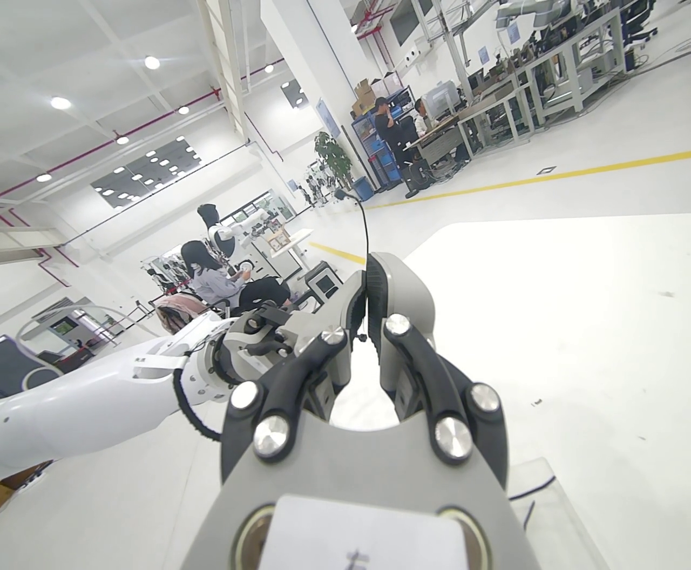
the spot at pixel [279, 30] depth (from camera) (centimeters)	418.8
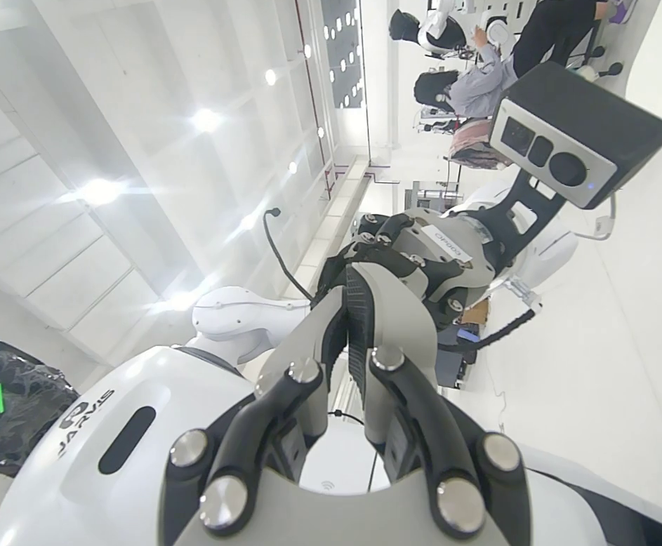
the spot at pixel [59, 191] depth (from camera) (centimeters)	316.0
